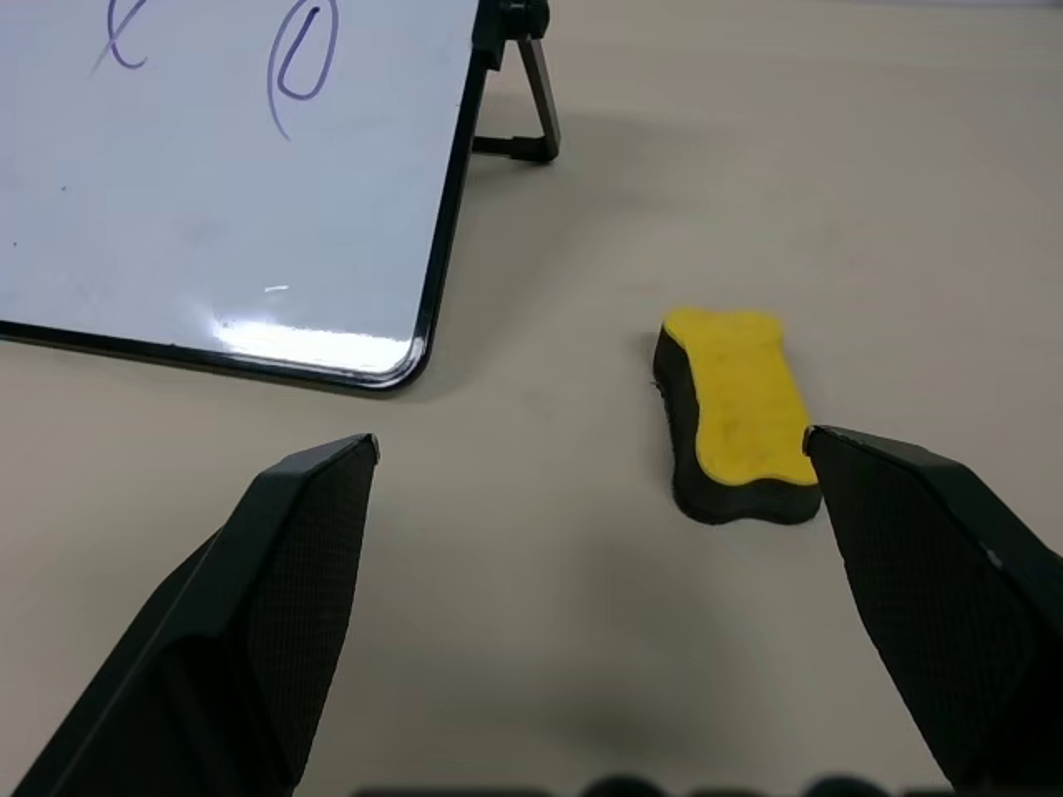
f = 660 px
1. will need to grip the eraser, how wide is it
[centimeters] Format: JSON
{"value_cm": 3.6}
2. Find the depth of the whiteboard. [centimeters] Format: JSON
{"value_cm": 20.5}
3. How far back from the lens is the eraser (centimeters)? Format: JSON
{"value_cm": 17.6}
